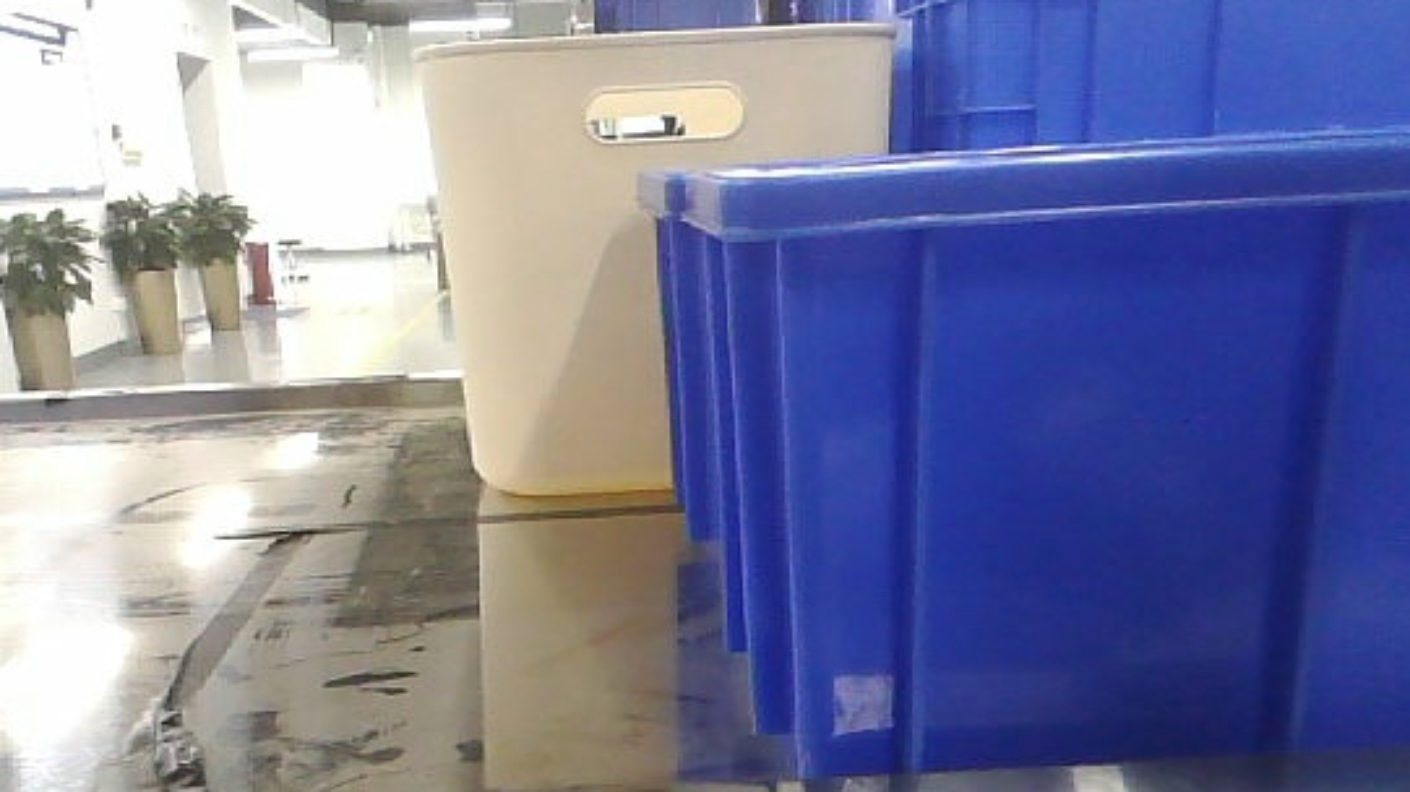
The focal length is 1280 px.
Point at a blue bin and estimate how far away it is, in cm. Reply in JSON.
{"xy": [1082, 452], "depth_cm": 31.8}
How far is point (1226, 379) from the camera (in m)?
0.314
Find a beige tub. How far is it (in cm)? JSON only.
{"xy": [616, 272], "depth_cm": 65.1}
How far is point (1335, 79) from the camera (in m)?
0.671
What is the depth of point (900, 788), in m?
0.328
